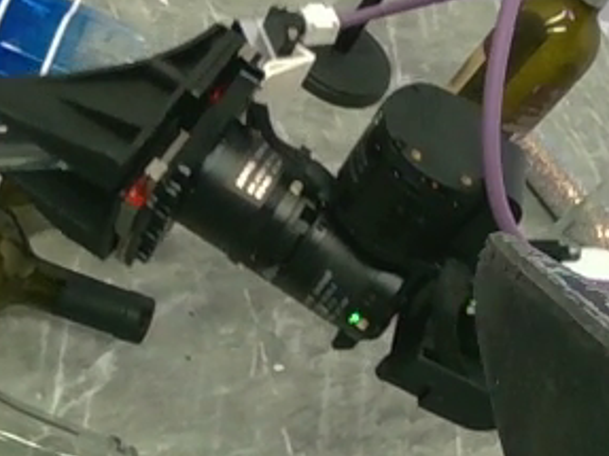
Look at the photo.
Quick one: depth of the point at (x=264, y=39), in meters?
That's 0.476 m.
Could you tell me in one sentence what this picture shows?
A black robotic arm or gripper with a purple cable hangs over a grey, streaked surface, with glass bottles and other items scattered around it.
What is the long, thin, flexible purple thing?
A cable
Which is closer: the point at (x=463, y=147), the point at (x=499, y=408)?
The point at (x=499, y=408) is nearer.
Give me the direct distance from the dark green bottle @ (x=32, y=285) to the point at (x=83, y=15). Report lengths in meters.
Around 0.217 m.
Compute the depth of the dark green bottle @ (x=32, y=285) in camera coordinates. Report lengths in meters.
The camera is 0.519 m from the dark green bottle @ (x=32, y=285).
